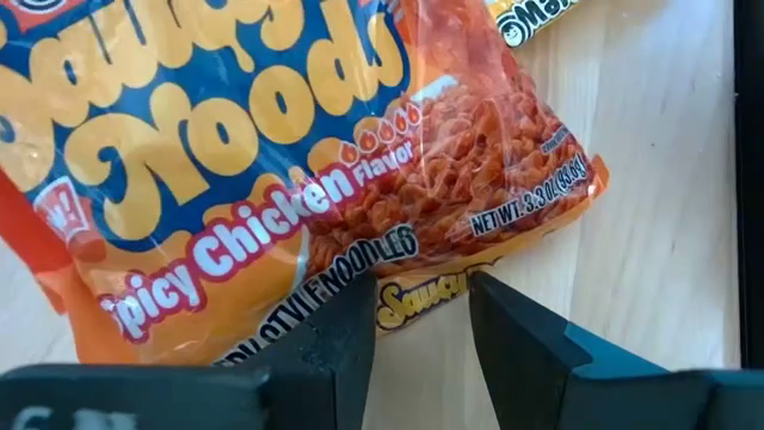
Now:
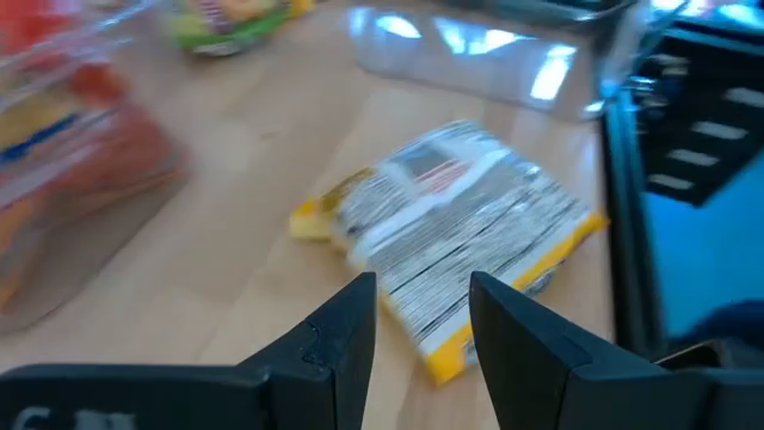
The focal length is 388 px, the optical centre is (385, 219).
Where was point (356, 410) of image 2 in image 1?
on the gripper
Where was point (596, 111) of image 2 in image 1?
out of view
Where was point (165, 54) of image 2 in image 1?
out of view
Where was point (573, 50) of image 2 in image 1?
out of view
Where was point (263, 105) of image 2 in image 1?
out of view
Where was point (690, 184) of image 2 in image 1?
out of view
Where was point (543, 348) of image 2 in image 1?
on the gripper
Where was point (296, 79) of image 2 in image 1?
out of view
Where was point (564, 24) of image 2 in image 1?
out of view
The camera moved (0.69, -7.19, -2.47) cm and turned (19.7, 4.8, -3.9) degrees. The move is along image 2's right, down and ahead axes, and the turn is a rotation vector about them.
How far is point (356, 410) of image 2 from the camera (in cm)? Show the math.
Same point in image 1: it moves with the camera, so can't triangulate
Depth by eye ≈ 7.7 cm
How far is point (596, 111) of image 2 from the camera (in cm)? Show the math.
Same point in image 1: out of view, so can't triangulate
Depth by eye ≈ 33.8 cm
